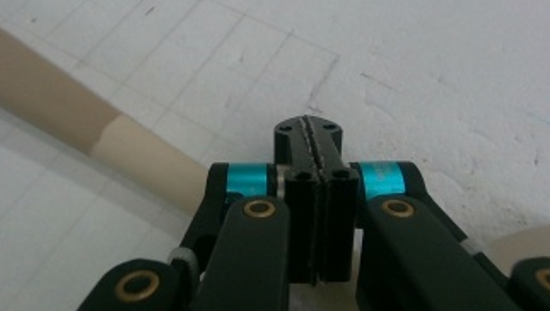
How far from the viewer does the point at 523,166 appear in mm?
114

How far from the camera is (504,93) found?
0.410 ft

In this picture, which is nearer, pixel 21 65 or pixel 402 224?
pixel 402 224

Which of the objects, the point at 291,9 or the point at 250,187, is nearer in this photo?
the point at 250,187

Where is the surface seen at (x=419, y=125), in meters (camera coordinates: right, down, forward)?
(0.046, -0.010, 0.120)

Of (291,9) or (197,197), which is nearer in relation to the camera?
(197,197)

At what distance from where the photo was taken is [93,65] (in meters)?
0.13

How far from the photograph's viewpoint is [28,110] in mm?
116

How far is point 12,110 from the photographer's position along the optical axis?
118 millimetres

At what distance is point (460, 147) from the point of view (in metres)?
0.12

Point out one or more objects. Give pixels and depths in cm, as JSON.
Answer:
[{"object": "handle", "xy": [14, 77], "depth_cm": 12.0}]

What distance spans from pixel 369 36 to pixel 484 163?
0.189ft

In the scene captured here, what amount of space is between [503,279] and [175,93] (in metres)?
0.10

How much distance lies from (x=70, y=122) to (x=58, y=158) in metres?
0.01

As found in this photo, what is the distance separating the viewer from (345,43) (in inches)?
5.23

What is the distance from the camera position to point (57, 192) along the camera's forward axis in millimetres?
109

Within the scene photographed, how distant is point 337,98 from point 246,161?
0.04 m

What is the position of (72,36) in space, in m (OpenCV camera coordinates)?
(-0.075, -0.044, 0.133)
